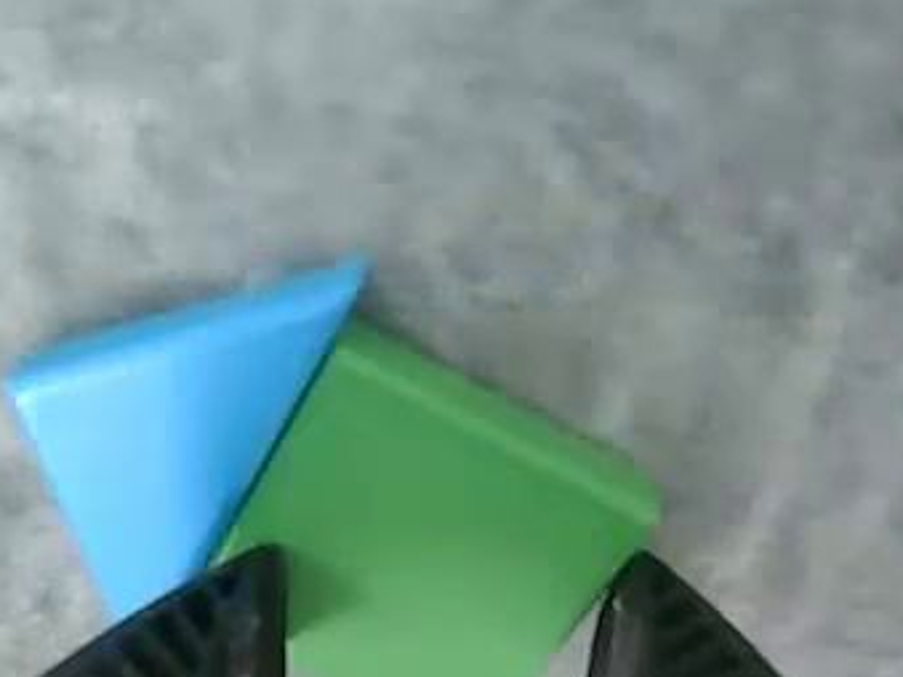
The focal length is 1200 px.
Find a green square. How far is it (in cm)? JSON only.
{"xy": [451, 529], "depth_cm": 11.4}
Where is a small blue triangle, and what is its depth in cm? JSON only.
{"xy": [155, 417], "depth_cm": 11.3}
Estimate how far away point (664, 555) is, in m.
0.126
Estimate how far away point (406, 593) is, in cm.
11.8
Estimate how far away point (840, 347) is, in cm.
11.7
